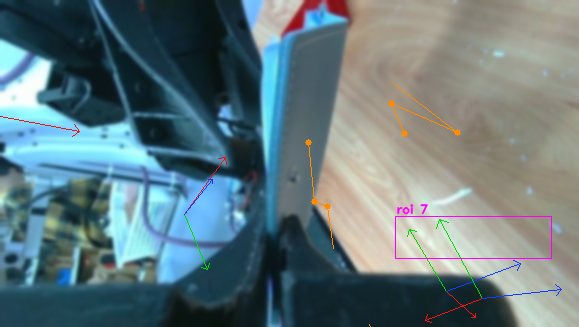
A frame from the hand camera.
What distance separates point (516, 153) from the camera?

About 232 millimeters

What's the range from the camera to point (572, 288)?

About 192 millimeters

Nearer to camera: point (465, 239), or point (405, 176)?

Point (465, 239)

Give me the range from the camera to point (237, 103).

About 245 millimeters

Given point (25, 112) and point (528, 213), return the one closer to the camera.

Point (528, 213)

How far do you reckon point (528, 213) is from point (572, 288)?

About 46 millimeters

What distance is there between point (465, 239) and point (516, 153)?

About 66 millimeters

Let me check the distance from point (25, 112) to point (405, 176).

About 381 millimeters

